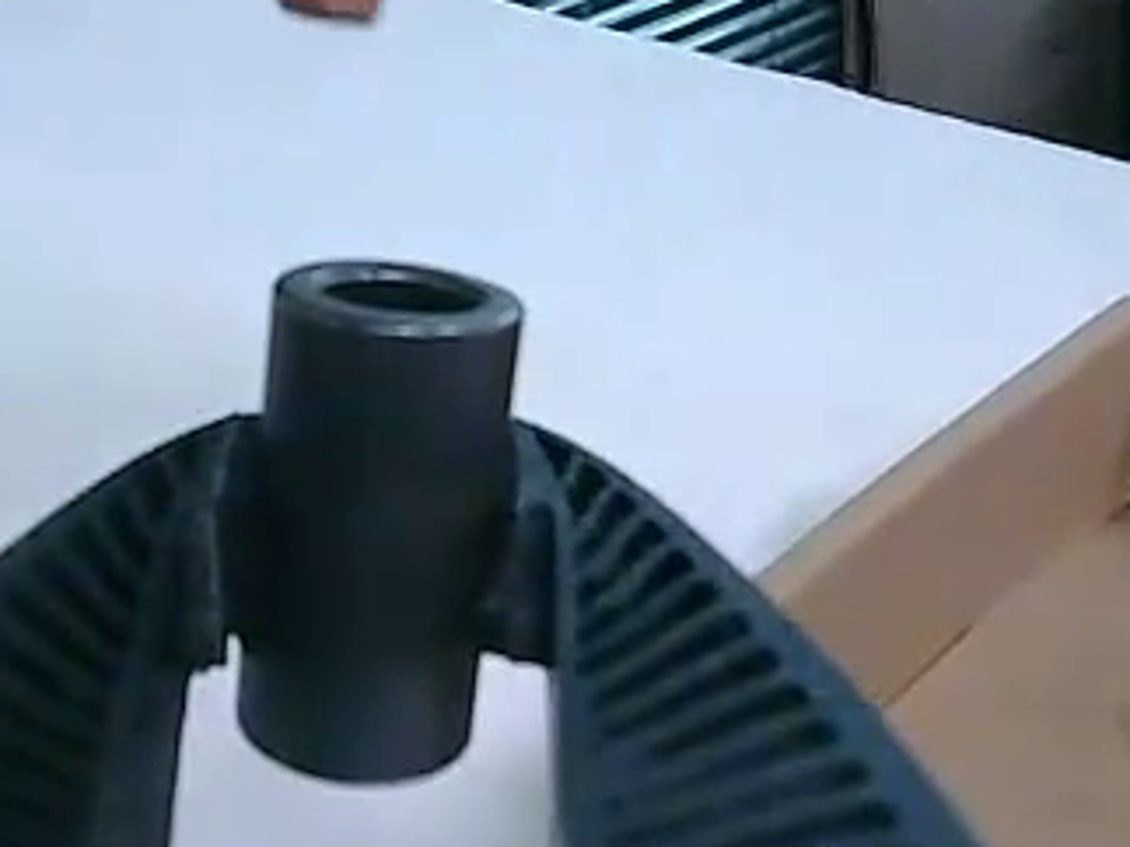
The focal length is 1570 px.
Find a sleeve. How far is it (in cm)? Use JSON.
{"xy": [372, 523], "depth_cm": 11.9}
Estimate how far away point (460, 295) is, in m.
0.128
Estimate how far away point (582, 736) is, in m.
0.095
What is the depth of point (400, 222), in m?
0.408
